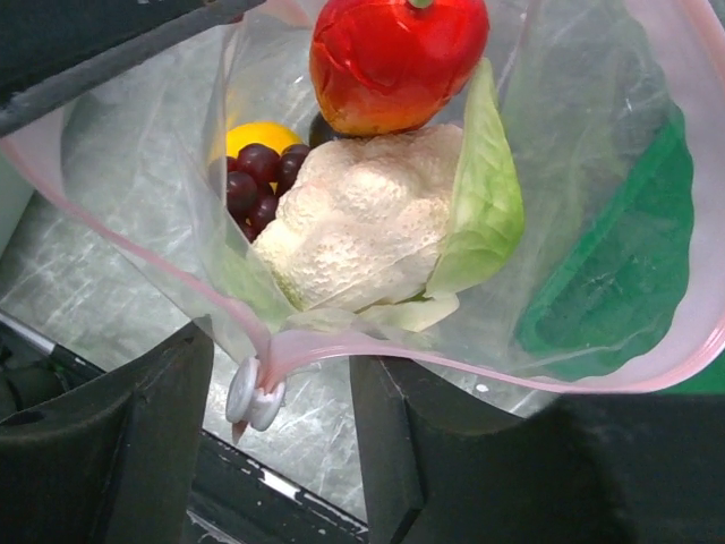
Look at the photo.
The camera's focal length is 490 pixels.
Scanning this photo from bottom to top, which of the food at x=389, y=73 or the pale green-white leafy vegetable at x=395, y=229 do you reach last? the food
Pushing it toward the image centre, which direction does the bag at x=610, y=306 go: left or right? left
